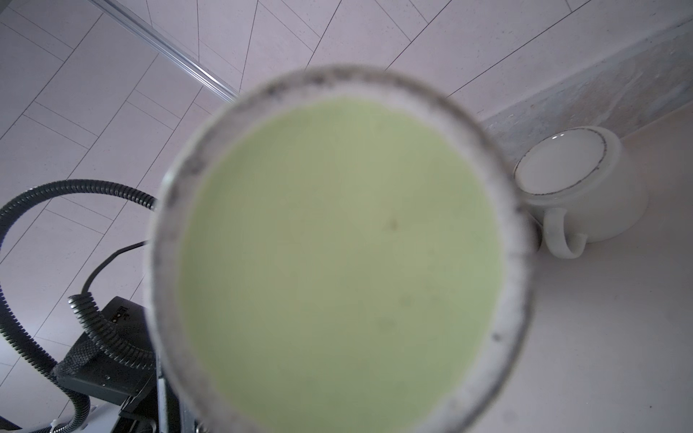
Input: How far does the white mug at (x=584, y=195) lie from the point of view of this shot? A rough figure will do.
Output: 8 in.
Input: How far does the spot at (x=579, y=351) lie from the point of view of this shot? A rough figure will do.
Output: 9 in.
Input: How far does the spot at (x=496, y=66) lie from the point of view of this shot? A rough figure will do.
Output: 16 in.
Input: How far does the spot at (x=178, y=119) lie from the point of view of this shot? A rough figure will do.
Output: 27 in.
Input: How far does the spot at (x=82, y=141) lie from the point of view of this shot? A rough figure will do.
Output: 23 in.
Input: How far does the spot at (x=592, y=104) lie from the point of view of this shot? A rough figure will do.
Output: 12 in.
